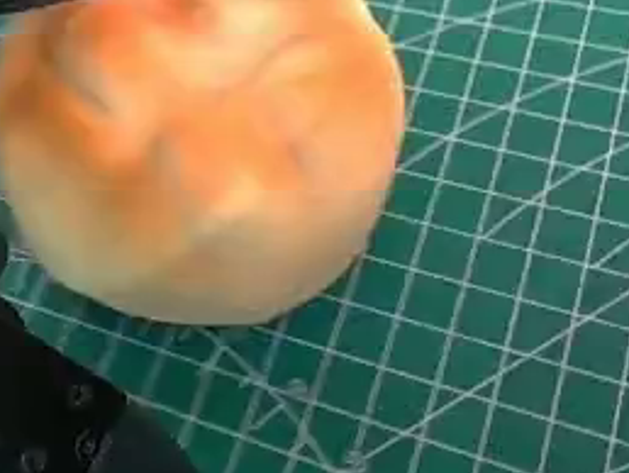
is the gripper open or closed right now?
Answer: can't tell from this view
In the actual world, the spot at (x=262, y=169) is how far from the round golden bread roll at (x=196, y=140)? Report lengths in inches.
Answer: ~0.4 inches
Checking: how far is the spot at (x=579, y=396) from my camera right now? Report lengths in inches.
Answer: ~6.8 inches
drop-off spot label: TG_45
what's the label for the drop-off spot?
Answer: TG_45
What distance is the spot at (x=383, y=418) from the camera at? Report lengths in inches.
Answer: ~6.8 inches
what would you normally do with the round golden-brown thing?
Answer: eat it, it looks like bread
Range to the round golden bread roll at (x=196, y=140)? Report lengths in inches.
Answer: ~5.8 inches
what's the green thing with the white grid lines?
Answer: it looks like a cutting mat.
